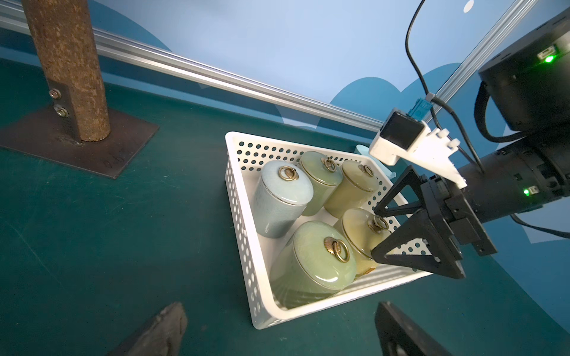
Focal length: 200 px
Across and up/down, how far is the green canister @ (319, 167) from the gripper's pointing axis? Right 5.9 cm; down 2.1 cm.
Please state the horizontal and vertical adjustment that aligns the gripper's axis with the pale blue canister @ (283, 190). Right 0.3 cm; down 2.4 cm.
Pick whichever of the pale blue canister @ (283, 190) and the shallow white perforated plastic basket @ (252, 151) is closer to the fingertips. The pale blue canister.
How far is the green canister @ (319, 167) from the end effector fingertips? Around 24.0 cm.
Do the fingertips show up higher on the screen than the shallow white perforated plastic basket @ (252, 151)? No.
